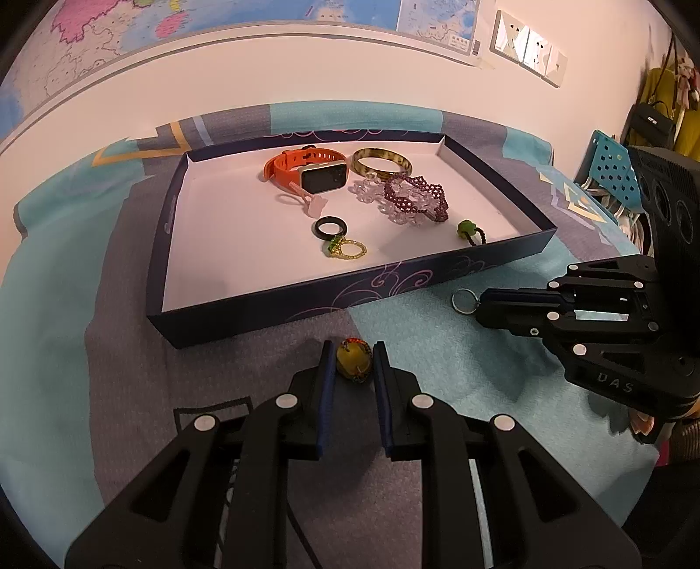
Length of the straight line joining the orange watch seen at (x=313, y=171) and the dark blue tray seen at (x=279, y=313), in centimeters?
about 12.2 centimeters
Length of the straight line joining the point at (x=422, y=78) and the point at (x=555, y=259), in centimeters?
about 30.6 centimeters
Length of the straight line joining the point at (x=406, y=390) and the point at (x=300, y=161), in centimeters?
about 22.5 centimeters
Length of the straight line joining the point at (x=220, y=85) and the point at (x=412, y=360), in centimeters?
about 34.1 centimeters
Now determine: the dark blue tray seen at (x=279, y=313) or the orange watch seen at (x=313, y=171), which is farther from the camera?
the orange watch
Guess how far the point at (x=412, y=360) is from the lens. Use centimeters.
about 13.3 centimeters
